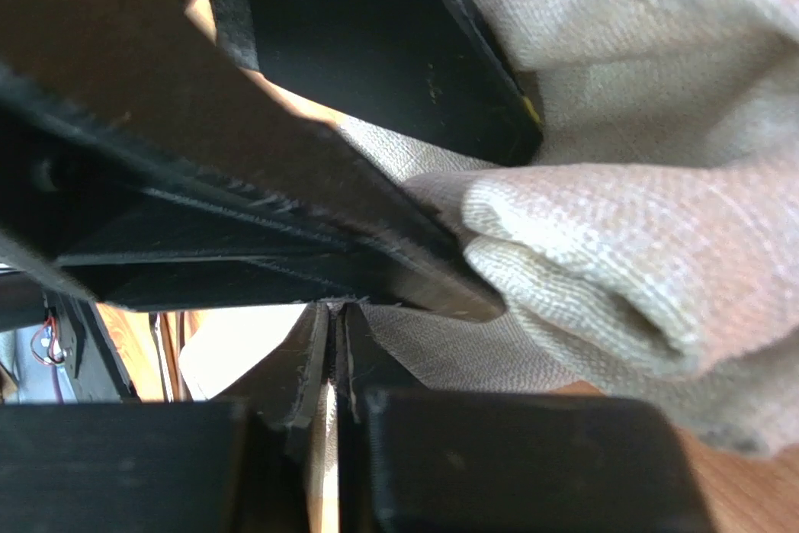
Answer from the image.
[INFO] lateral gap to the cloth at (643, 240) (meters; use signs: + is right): 0.040
